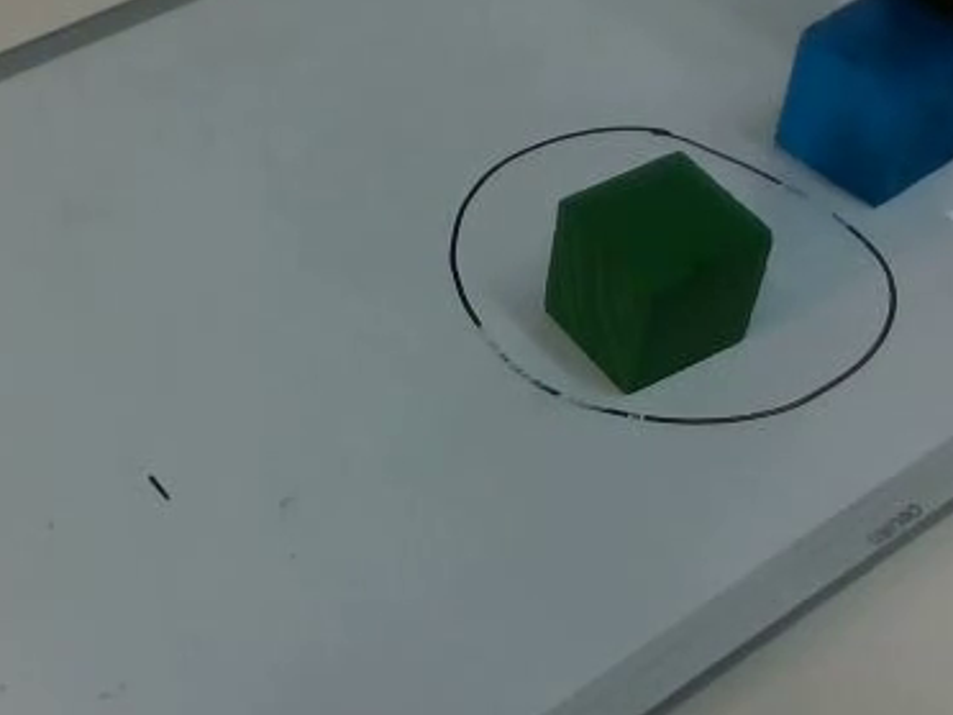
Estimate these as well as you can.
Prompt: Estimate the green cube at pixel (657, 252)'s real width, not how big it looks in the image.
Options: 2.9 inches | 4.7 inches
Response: 2.9 inches

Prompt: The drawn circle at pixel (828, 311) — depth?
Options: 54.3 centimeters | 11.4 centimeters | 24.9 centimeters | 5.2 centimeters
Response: 54.3 centimeters

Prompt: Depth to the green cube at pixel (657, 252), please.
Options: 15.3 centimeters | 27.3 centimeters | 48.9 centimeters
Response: 48.9 centimeters

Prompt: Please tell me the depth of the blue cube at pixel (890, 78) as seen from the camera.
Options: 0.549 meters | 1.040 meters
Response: 0.549 meters

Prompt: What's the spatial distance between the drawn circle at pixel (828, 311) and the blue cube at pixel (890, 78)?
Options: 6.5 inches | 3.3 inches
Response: 3.3 inches

